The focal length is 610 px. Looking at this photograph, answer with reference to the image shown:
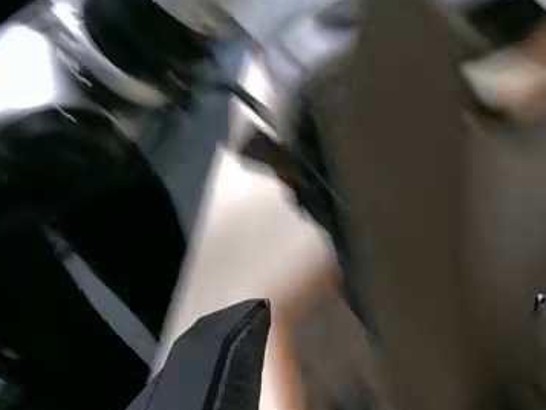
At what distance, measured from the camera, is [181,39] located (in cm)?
28.2

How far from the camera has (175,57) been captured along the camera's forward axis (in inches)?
11.56

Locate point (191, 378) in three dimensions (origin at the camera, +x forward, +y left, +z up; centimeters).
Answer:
(7.2, 1.0, -2.1)

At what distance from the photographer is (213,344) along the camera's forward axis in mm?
78

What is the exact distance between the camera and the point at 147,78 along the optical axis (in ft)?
0.99

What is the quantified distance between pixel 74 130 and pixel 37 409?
708 millimetres

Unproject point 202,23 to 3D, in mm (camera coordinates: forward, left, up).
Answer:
(270, 29, 77)

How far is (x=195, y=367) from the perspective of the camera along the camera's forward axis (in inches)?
2.91

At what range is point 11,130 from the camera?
12.20 inches

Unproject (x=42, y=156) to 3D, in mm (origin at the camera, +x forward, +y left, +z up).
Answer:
(321, 115, 23)

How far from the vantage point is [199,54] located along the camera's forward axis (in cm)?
29.5

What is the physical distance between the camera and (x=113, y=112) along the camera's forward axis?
31.6cm

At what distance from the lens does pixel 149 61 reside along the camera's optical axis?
295mm

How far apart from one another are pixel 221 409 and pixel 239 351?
0.01 metres
